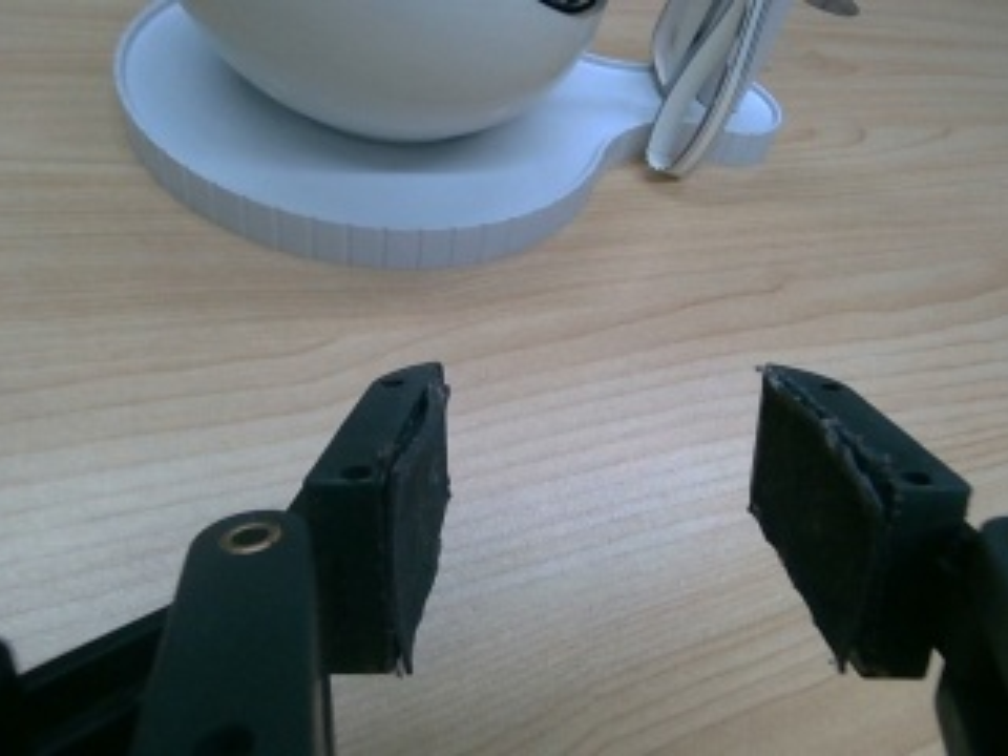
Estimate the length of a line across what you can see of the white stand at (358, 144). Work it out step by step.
True size ≈ 14.9 cm
Edges: (128, 115), (597, 175)
Size in pixels = √((597 − 128)² + (175 − 115)²) = 473 px
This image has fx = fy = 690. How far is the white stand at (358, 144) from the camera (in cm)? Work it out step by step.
Distance from the camera = focal length × true size / size in pixels = 690 × 14.9 / 473 = 21.7 cm
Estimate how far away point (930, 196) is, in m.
0.314
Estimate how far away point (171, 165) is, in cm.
19.9
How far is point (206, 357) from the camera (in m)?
0.174
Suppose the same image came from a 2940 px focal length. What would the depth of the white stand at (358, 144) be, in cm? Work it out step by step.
Distance from the camera = focal length × true size / size in pixels = 2940 × 14.9 / 473 = 92.6 cm
